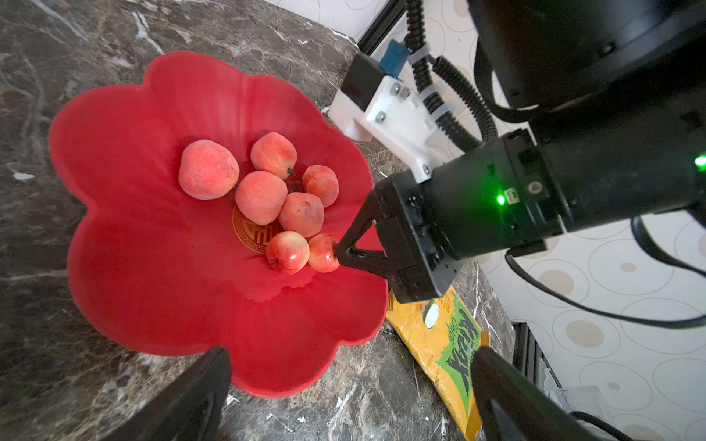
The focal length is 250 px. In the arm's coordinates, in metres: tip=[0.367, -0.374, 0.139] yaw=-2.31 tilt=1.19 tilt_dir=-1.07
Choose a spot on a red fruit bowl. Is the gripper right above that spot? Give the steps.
Red fruit bowl: at (177, 290)
Spot straight below the gripper: (265, 374)
Gap right in the picture ≈ -0.055 m
Gap up in the picture ≈ 0.041 m
Picture right, in the arm's axes = (cos(yaw), sin(yaw)) = (cos(-2.31), sin(-2.31)) = (-0.674, -0.739)
Picture up, in the arm's axes = (-sin(yaw), cos(yaw)) = (0.739, -0.674)
Move = gap right × picture right + gap up × picture up = -0.055 × (-0.674, -0.739) + 0.041 × (0.739, -0.674) = (0.067, 0.013) m
New position = tip + move = (0.367, -0.374) + (0.067, 0.013) = (0.434, -0.361) m
Length of the move = √(0.067² + 0.013²) = 0.068 m
Lined up (within 0.02 m)? 0.068 ≥ 0.02, so no
